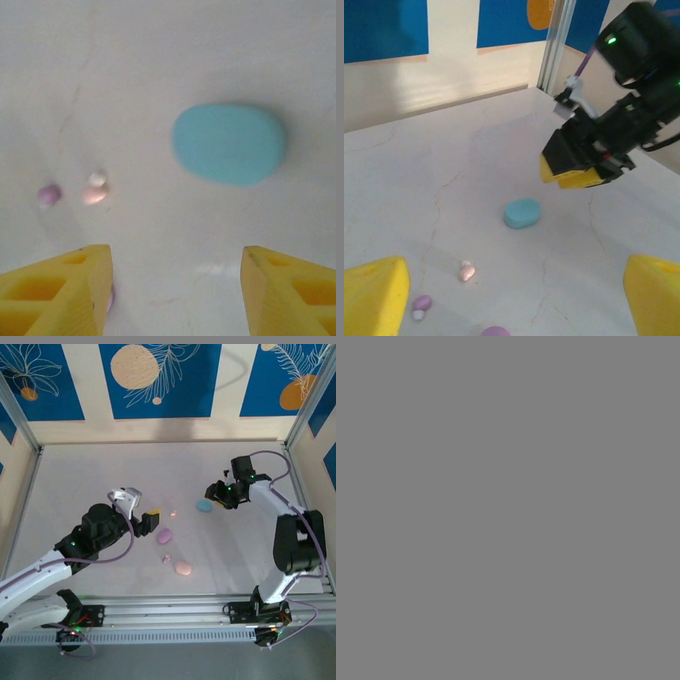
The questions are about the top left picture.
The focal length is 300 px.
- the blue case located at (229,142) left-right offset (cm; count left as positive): -2.7
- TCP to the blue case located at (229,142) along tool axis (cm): 6.9
